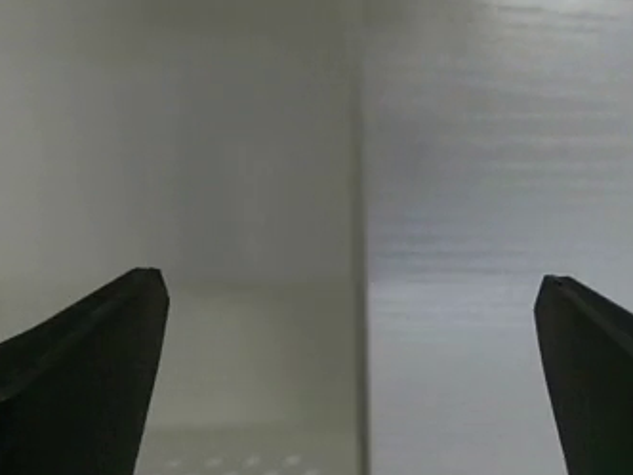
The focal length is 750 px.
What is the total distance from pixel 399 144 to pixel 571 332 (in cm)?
8.6

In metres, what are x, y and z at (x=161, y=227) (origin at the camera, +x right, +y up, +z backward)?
(-0.044, 0.003, -0.215)

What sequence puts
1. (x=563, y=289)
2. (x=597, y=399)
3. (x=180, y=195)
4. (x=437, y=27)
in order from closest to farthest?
(x=597, y=399)
(x=563, y=289)
(x=437, y=27)
(x=180, y=195)

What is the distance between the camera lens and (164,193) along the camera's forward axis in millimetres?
209

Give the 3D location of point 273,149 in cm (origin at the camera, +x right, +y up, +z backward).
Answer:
(-1.1, 2.4, -20.2)

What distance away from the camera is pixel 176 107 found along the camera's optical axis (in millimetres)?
198

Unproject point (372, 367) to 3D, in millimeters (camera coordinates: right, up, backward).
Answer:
(17, -39, -232)

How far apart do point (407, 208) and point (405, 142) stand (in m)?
0.020

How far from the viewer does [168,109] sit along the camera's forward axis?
0.198m

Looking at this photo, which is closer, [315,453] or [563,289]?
[563,289]

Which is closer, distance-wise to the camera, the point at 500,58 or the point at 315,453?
the point at 500,58

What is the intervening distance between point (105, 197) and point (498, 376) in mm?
128

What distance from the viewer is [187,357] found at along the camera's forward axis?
0.234 m

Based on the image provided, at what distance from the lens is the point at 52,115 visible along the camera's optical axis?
20.1 cm

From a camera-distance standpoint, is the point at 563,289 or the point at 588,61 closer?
the point at 563,289

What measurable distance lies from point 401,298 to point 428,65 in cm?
6.9

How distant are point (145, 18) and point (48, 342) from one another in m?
0.106

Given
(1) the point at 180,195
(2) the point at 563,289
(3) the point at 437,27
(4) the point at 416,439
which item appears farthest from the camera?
(4) the point at 416,439

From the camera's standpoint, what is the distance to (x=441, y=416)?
240 millimetres

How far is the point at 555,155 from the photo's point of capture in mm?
198

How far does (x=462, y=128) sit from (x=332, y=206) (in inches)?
1.64

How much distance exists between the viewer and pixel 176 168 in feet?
0.675

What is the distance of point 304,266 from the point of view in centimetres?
21.8
